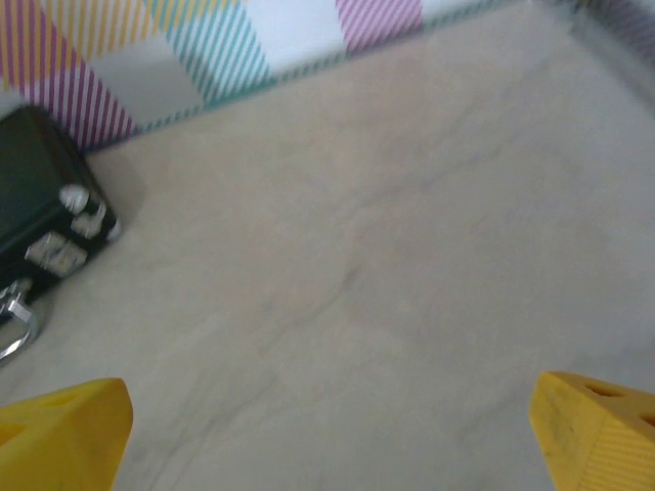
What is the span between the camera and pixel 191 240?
353 mm

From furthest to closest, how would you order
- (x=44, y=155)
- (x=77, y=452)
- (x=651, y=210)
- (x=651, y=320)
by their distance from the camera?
(x=44, y=155), (x=651, y=210), (x=651, y=320), (x=77, y=452)

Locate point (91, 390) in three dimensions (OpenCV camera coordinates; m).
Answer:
(-0.049, 0.030, 0.084)

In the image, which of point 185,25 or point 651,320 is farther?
point 185,25

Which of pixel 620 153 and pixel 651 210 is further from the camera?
pixel 620 153

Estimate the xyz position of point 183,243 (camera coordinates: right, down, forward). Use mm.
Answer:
(-122, -3, 354)

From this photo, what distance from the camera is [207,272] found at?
0.331 metres

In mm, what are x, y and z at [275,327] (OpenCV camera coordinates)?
(-34, 58, 290)

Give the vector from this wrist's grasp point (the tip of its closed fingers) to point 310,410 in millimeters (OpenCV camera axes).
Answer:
(-9, 69, 161)

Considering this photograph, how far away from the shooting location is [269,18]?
41.2 cm

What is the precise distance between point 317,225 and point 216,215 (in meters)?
0.098

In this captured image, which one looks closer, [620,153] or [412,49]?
[620,153]

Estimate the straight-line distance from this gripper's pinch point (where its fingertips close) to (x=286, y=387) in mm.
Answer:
184

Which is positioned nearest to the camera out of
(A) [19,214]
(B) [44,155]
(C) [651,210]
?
(C) [651,210]

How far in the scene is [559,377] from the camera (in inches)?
3.31

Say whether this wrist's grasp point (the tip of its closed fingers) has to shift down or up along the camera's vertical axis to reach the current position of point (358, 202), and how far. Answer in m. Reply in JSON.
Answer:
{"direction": "up", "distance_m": 0.072}

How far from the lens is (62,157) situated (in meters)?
0.367

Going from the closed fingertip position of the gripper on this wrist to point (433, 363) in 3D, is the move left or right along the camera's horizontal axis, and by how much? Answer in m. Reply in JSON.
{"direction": "right", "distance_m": 0.067}

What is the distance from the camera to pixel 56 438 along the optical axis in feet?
0.232

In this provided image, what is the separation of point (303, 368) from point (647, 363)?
199 mm

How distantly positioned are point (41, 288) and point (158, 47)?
0.264 metres

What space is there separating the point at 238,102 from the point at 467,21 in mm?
254

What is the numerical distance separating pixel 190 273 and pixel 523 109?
310 mm

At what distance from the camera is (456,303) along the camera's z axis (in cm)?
26.5

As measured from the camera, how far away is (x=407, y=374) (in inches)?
9.84

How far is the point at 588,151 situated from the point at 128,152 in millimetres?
443

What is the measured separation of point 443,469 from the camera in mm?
220
